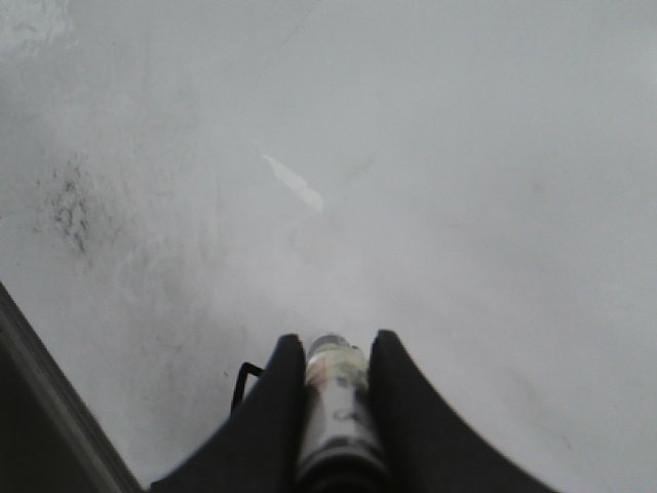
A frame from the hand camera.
Please report the distance between the lens and the spot at pixel column 362, row 129. Use cm. Just the number.
20.1
Estimate how far from the lens the spot at pixel column 503, row 438 is. Use cm. Just the number.
17.1
Am I right that the spot at pixel column 315, row 28 is closer to the camera than the spot at pixel column 581, row 348, or not?
No
Let me know the depth of the spot at pixel column 469, row 377. Use cm. Just the number.
17.7
Measure how far the spot at pixel column 315, row 28 and the spot at pixel column 469, row 377 are from each other. Use cm. Just the number.
15.3
I want to know how far the spot at pixel column 536, row 433 is from the camera. Use cm. Just the number.
16.7
Let me know whether the spot at pixel column 97, row 239 is farther from the camera than 10 cm.
Yes
